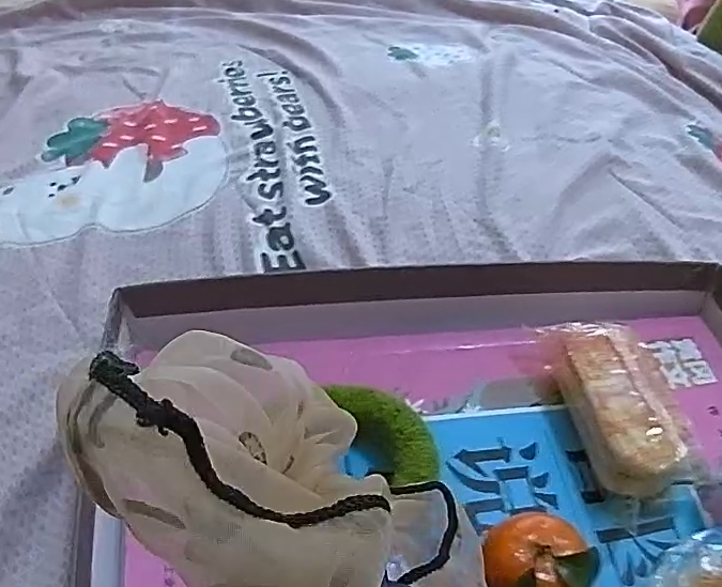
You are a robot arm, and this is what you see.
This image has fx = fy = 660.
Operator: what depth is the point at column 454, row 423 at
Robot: 25.9 cm from the camera.
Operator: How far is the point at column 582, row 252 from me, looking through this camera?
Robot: Its depth is about 35.9 cm.
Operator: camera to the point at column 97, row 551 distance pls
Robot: The camera is 19.0 cm from the point at column 97, row 551.
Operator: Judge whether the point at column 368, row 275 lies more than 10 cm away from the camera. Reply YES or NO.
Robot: YES
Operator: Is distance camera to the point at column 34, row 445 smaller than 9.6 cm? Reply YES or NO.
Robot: NO
